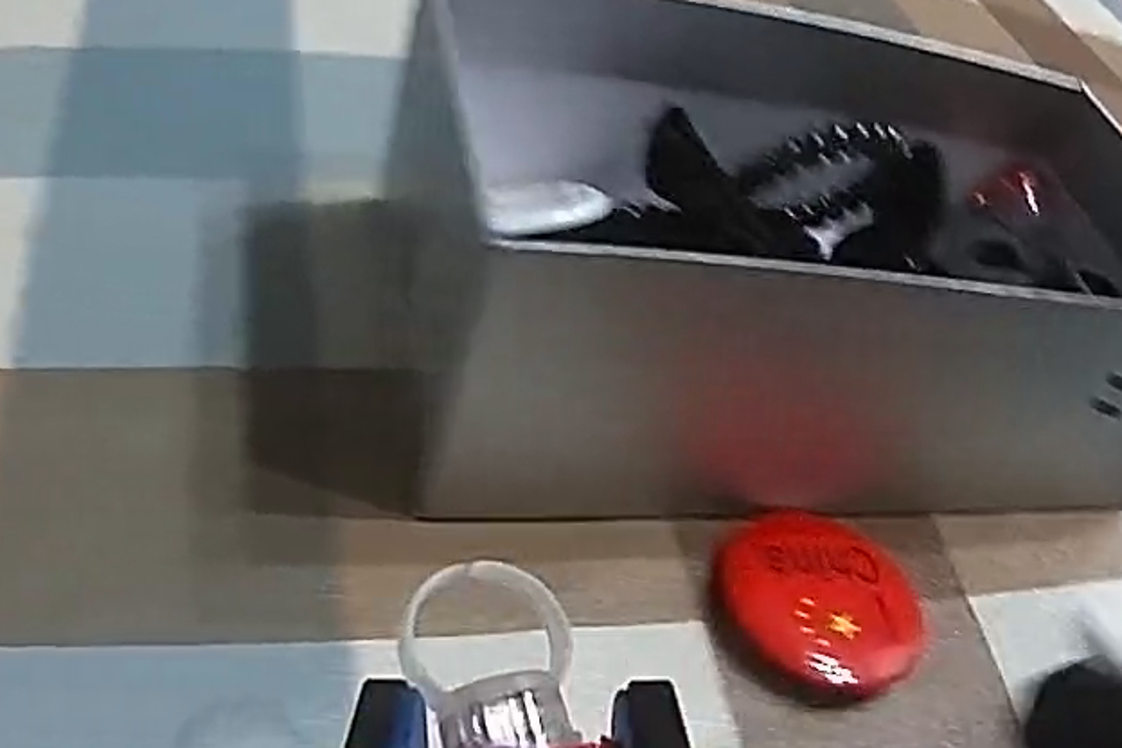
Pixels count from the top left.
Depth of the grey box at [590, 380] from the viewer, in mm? The grey box at [590, 380] sits about 179 mm away.
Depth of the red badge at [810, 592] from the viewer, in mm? The red badge at [810, 592] sits about 201 mm away.
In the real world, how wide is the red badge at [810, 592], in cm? Around 4.1 cm, I'd say.
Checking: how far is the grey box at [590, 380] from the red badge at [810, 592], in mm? My estimate is 61 mm.
